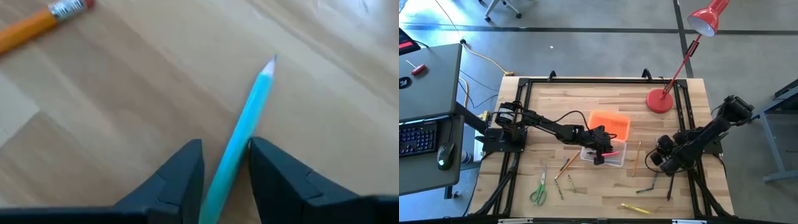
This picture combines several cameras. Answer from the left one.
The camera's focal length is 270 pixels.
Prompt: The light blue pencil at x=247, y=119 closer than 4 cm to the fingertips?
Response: Yep

